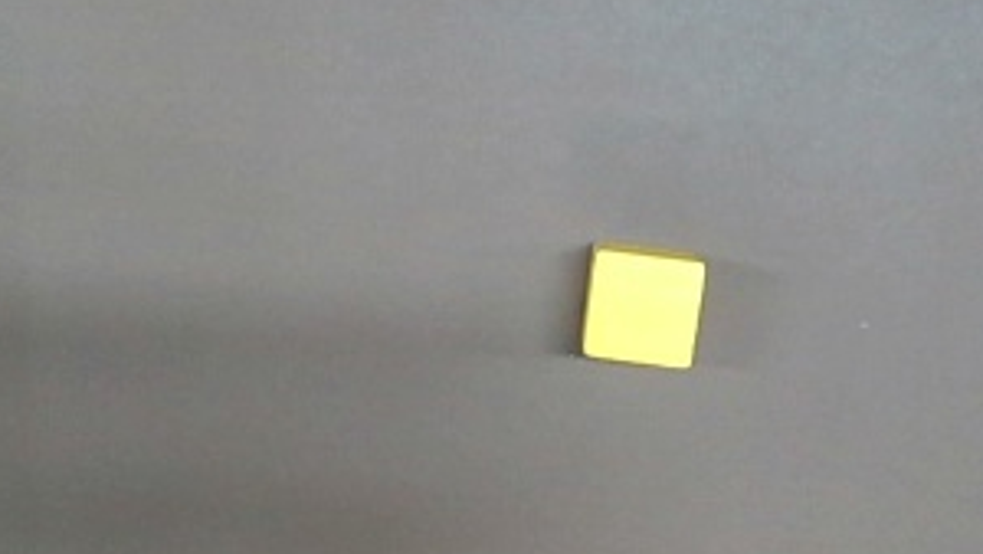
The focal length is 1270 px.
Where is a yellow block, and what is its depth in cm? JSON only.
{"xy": [647, 290], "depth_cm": 56.9}
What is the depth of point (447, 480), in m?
0.64
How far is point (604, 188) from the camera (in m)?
0.61
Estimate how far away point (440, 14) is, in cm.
59.1
